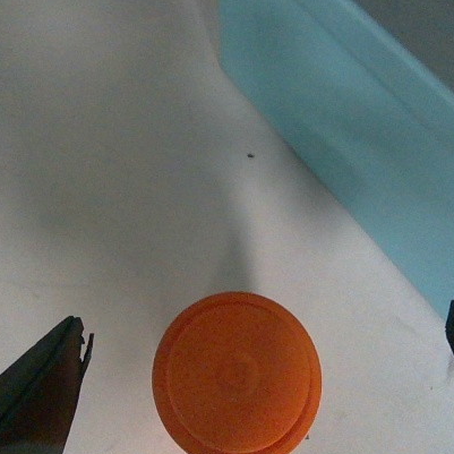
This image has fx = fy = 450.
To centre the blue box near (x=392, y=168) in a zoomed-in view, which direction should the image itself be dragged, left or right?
Left.

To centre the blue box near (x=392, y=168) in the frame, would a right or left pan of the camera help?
Right.

